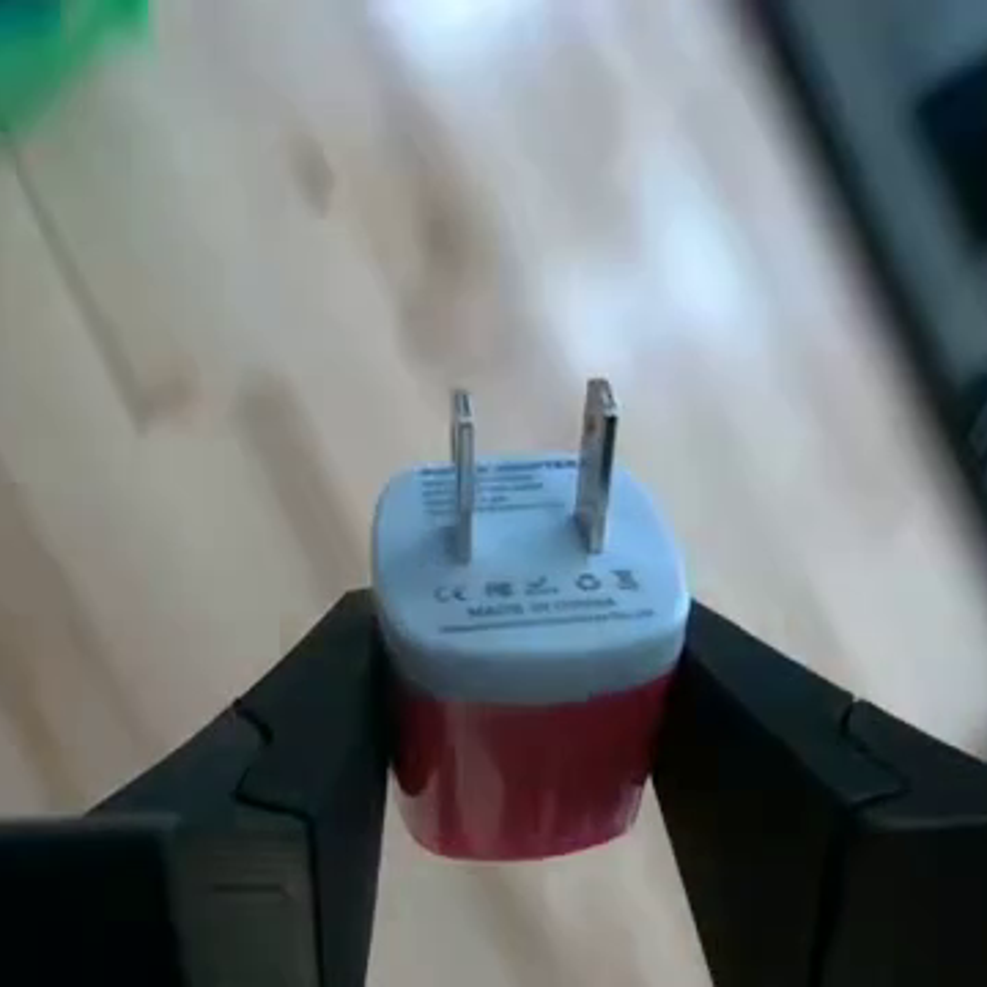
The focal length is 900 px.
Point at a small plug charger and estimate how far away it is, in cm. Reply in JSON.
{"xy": [527, 593], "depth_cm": 8.2}
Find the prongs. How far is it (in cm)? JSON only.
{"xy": [599, 451], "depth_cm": 8.4}
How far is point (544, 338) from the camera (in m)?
0.30
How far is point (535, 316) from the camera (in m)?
0.30
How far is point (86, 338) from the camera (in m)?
0.22
